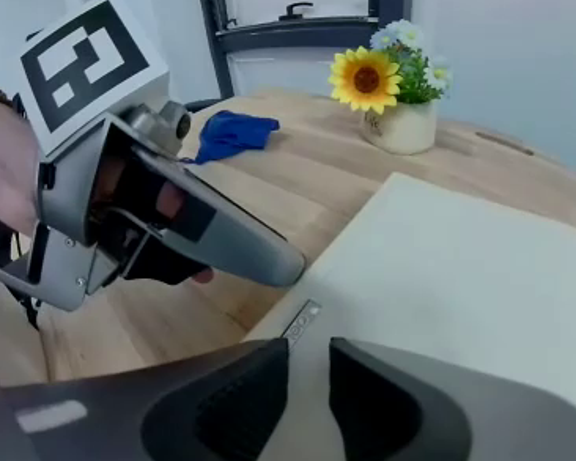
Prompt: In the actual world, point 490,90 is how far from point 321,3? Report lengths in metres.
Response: 0.667

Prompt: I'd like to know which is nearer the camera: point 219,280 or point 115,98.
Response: point 115,98

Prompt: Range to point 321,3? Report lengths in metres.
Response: 0.658

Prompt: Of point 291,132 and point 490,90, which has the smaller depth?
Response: point 291,132

